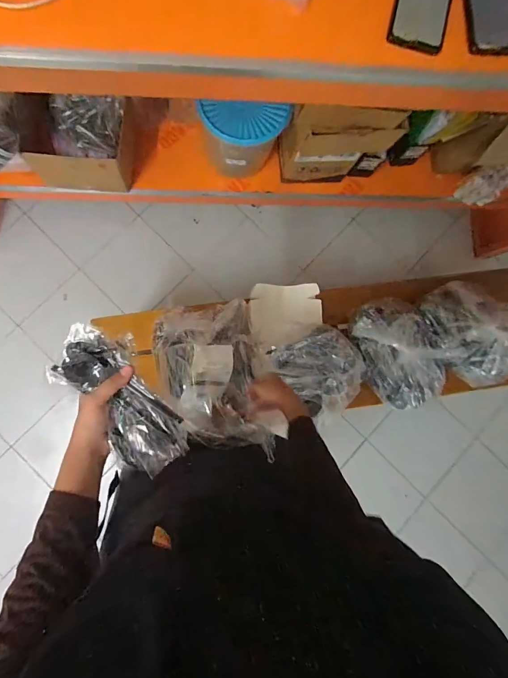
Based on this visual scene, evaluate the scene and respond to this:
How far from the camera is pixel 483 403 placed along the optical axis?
1.42m

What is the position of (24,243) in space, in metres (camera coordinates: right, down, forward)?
(-0.878, -0.364, 1.216)

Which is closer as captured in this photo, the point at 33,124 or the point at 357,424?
the point at 33,124

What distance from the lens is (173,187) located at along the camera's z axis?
4.156ft

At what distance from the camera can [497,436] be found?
148.1 cm

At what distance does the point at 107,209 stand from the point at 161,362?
82.4cm

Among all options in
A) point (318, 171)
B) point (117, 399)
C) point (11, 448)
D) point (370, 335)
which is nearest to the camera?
point (117, 399)

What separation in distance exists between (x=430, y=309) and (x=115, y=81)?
3.406ft

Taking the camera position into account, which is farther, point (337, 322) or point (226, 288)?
point (226, 288)

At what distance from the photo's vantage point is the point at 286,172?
111.8 centimetres

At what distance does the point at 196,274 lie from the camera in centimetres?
143.5

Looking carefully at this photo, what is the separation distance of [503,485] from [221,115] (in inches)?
68.78

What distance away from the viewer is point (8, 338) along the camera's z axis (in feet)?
4.04

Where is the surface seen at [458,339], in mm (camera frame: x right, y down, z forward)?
(442, -3, 826)

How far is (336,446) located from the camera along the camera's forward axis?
1.48m

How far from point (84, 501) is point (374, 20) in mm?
738

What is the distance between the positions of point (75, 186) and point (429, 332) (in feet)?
3.94

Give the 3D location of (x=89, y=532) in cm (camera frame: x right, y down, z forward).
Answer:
(-18.0, 20.7, 37.7)

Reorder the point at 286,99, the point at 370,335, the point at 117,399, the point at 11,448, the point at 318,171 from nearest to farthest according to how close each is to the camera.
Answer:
the point at 117,399, the point at 370,335, the point at 286,99, the point at 318,171, the point at 11,448

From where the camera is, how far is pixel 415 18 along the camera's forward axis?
19.37 inches

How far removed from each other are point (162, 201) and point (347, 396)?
991 mm

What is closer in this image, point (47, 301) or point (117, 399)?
point (117, 399)

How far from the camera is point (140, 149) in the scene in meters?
1.08
